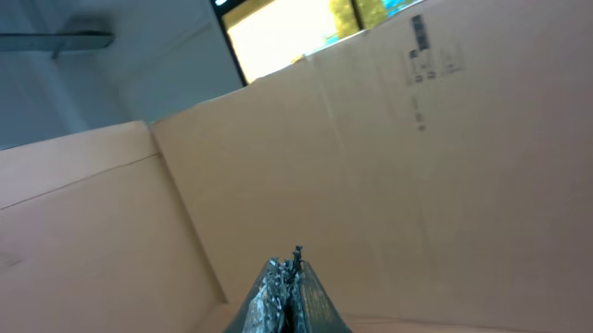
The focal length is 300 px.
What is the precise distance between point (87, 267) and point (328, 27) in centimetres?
240.4

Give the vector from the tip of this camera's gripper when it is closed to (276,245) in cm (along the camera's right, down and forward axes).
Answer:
(-5.5, 22.4, 87.3)

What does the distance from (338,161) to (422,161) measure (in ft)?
0.65

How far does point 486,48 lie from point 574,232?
1.282 ft

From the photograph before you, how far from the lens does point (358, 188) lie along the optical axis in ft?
2.49

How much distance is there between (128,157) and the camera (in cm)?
109.8

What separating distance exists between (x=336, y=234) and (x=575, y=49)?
621 mm

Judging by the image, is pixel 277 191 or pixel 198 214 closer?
pixel 277 191

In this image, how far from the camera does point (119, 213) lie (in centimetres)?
101.9

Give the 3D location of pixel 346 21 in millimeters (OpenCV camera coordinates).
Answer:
(440, -1191, 2480)

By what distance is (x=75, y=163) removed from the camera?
947 mm

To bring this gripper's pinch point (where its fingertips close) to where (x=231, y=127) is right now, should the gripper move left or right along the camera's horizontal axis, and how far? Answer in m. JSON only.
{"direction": "left", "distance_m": 0.185}

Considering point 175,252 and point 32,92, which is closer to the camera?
point 175,252

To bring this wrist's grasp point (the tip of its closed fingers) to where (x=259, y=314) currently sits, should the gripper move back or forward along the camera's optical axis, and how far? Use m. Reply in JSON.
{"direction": "back", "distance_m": 0.034}

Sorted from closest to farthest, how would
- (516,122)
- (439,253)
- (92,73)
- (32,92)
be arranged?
(516,122) → (439,253) → (32,92) → (92,73)

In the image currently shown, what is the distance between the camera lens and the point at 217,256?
1144 millimetres

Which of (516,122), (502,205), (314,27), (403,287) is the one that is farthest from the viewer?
(314,27)

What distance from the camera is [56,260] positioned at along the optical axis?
2.768ft

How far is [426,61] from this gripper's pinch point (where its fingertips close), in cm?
60.7

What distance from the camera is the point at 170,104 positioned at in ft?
11.17

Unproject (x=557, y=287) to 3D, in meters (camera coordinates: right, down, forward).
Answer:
(0.543, 0.252, 0.615)

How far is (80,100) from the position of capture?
365.3 cm

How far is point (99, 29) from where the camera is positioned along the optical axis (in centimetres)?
345.0

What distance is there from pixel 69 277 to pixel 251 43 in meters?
2.52

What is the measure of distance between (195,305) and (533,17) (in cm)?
130.9

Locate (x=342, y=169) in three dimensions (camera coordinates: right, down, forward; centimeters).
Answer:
(12.3, 1.1, 76.2)

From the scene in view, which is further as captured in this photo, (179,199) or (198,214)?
(179,199)
